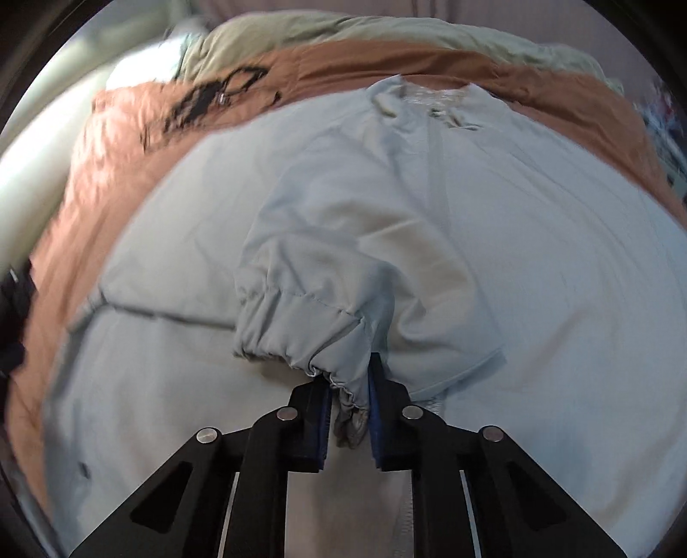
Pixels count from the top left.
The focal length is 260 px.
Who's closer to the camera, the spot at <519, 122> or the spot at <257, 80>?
spot at <519, 122>
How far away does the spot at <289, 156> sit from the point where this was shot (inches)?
9.6
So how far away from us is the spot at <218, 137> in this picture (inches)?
12.0
